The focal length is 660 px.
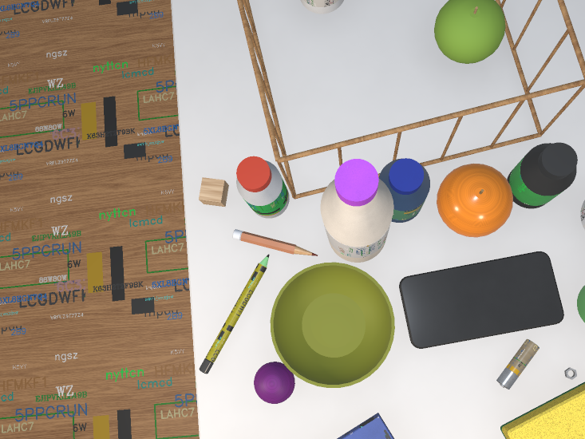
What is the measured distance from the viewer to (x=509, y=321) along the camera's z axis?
2.105 feet

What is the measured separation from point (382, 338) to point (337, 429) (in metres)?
0.101

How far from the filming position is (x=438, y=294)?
65.3cm

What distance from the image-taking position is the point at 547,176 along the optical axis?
583 millimetres

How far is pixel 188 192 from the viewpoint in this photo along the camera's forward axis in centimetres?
70.5

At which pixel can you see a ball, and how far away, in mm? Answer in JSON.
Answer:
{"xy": [274, 382], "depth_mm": 622}

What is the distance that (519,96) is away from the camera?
538 millimetres

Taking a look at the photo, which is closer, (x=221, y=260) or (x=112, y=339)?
(x=221, y=260)

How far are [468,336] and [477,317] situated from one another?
0.021m

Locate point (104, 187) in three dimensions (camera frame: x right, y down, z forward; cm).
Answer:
(-48.1, -8.3, 170.1)

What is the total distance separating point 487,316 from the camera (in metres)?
0.645

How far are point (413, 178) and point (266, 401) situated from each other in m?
0.252

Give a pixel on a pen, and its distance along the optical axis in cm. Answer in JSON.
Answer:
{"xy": [234, 316], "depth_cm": 66.7}

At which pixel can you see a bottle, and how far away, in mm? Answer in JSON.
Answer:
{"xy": [357, 211], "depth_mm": 486}

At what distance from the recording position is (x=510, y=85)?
0.692m

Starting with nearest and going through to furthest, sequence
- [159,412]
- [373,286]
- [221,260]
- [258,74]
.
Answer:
[258,74] < [373,286] < [221,260] < [159,412]

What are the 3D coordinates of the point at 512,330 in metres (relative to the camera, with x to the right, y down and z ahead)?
(0.213, 0.107, 0.640)

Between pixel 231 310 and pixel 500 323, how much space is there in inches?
10.39

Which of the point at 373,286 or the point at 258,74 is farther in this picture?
the point at 373,286

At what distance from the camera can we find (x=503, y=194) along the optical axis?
2.010ft
